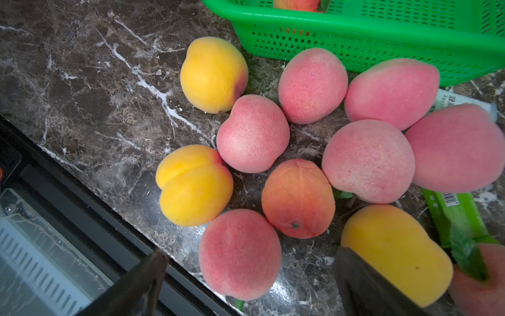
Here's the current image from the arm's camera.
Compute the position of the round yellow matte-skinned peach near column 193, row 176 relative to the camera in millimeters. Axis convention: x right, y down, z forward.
(-56, 17, 169)
